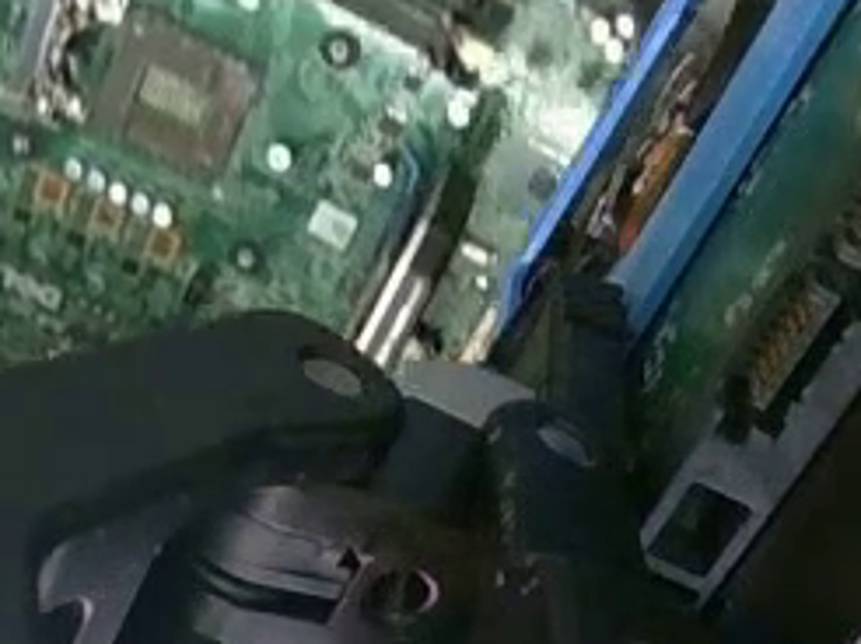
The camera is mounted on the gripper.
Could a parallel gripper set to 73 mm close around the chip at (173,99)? Yes
